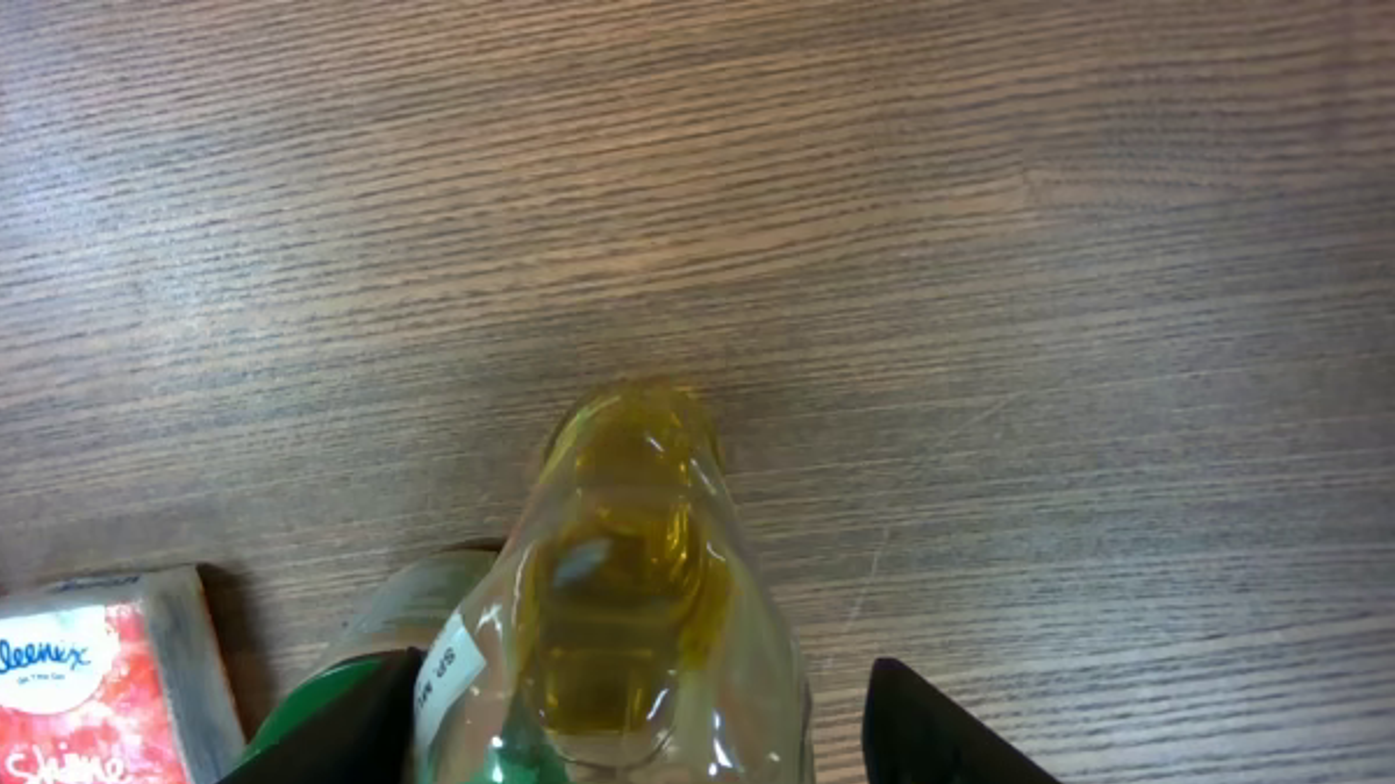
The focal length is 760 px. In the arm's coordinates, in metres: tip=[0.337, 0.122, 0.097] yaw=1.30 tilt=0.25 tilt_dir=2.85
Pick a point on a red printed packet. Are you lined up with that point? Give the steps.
Red printed packet: at (84, 654)
Spot straight below the gripper: (643, 476)
Gap right in the picture ~ -0.138 m
Gap up in the picture ~ -0.040 m
Picture right, in the arm's axes = (cos(yaw), sin(yaw)) = (cos(1.30), sin(1.30)) = (0.267, 0.964)
Picture up, in the arm's axes = (-sin(yaw), cos(yaw)) = (-0.964, 0.267)
Move = gap right * picture right + gap up * picture up = -0.138 * (0.267, 0.964) + (-0.040) * (-0.964, 0.267) = (0.002, -0.144) m
Target = tip + move = (0.337, 0.122) + (0.002, -0.144) = (0.339, -0.022) m
Length of the move = sqrt(0.002**2 + (-0.144)**2) = 0.144 m
Lined up (within 0.02 m)? 0.144 >= 0.02, so no
